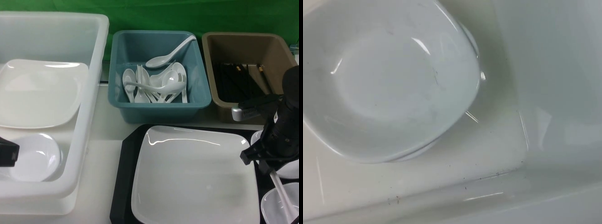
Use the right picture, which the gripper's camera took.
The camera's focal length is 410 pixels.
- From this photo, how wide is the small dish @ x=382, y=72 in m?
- 0.125 m
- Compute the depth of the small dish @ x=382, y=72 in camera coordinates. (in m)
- 0.301 m
